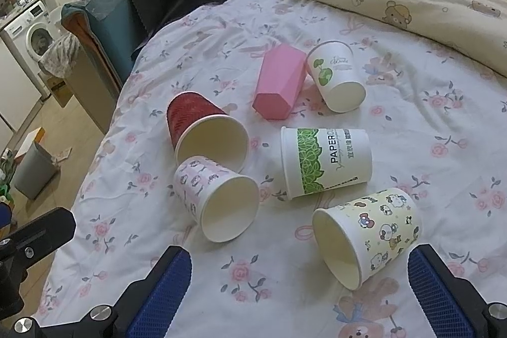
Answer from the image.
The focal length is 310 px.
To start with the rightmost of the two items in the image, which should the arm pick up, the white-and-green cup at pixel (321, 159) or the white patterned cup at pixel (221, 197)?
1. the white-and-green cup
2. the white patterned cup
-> 1
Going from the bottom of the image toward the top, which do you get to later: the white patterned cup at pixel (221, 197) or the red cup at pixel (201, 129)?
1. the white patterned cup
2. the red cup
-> 2
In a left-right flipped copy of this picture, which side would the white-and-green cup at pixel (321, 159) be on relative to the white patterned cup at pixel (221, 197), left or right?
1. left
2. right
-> 1
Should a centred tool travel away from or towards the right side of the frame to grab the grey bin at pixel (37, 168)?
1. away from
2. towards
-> 1
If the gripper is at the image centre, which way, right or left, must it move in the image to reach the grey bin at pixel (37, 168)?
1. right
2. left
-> 2
